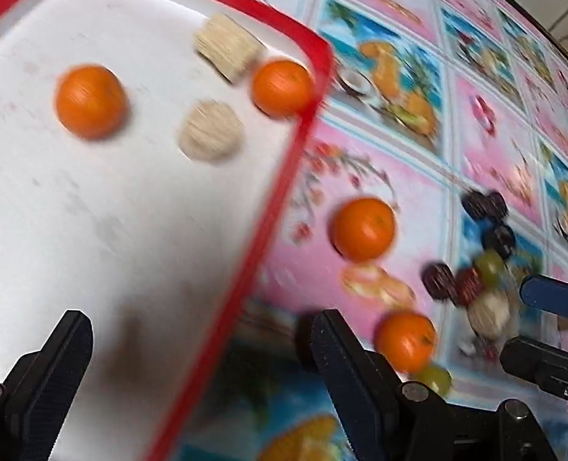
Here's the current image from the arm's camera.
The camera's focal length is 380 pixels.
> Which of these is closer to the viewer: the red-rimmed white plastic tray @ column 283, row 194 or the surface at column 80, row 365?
the surface at column 80, row 365
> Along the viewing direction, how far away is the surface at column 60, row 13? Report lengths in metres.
0.191 m
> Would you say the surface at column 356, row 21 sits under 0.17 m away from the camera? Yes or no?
no
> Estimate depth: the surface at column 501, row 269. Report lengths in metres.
0.242 m
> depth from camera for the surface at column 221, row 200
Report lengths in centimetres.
19.4 cm
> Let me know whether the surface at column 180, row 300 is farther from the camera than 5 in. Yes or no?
yes
